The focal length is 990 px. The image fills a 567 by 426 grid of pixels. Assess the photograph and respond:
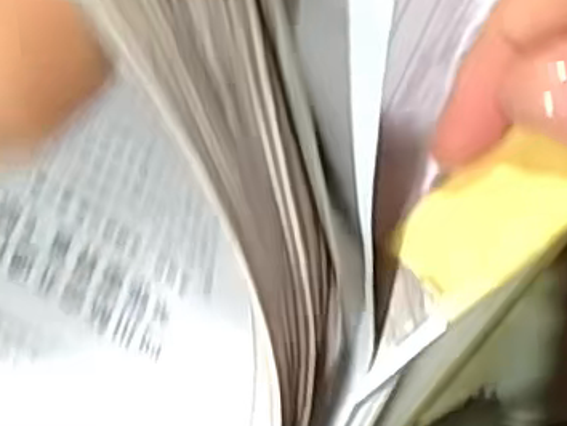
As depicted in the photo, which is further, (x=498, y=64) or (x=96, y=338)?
(x=96, y=338)

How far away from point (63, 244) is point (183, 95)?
7.9 centimetres

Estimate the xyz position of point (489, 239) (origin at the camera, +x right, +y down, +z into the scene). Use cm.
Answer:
(3.5, 0.4, 16.6)

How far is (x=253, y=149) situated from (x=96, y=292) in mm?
70

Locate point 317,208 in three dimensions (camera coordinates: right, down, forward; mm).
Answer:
(6, -1, 169)

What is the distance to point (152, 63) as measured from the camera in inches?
4.40

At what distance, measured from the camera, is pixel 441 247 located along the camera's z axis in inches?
6.68

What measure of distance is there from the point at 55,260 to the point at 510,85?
0.09 meters

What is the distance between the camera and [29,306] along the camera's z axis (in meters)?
0.19

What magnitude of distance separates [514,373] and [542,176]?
0.692 ft

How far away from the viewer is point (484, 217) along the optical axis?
0.544ft

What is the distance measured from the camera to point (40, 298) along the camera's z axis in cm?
19.0

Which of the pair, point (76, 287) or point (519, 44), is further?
point (76, 287)

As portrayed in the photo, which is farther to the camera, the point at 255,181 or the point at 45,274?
the point at 45,274

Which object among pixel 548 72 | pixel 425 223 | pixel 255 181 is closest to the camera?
pixel 255 181

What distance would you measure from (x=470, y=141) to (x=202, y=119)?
5.5 centimetres

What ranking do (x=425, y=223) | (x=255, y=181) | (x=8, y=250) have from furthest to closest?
(x=8, y=250)
(x=425, y=223)
(x=255, y=181)

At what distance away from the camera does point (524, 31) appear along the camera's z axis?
0.491 feet

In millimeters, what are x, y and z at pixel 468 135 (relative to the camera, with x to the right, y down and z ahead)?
(29, -12, 157)

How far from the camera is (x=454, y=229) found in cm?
16.8

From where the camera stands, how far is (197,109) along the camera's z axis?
0.12 m

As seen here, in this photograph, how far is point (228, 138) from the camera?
12.3 centimetres
